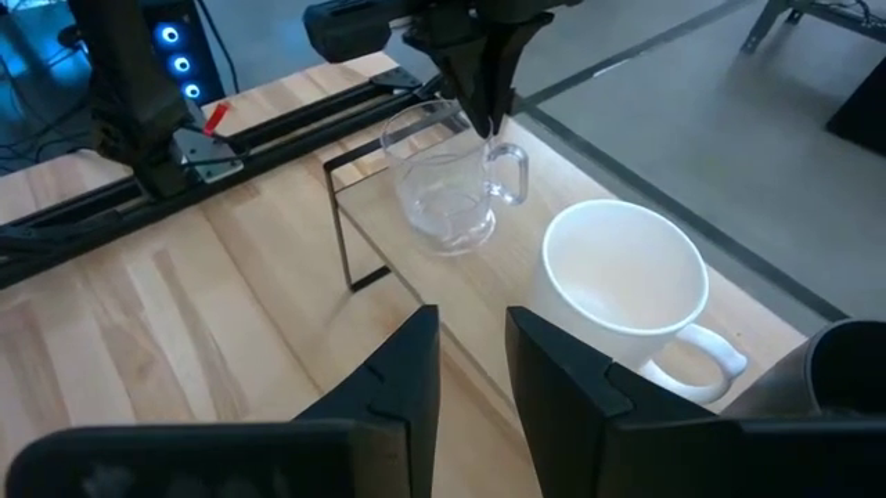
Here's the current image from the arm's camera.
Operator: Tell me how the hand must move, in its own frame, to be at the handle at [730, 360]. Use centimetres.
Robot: Right 12.8 cm; down 7.1 cm; forward 8.8 cm
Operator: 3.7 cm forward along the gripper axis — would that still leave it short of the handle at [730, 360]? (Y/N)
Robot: Y
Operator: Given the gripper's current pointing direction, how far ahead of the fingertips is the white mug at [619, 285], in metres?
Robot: Approx. 0.159 m
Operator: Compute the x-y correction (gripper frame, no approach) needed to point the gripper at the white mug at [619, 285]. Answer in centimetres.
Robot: Right 9.9 cm; down 6.5 cm
